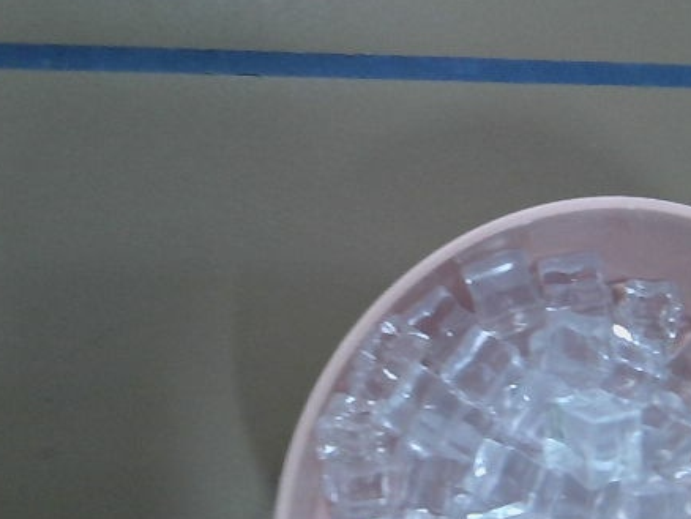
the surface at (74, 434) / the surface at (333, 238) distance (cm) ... 12.9
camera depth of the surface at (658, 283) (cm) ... 26.9
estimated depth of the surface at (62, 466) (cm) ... 28.2
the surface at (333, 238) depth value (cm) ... 30.1
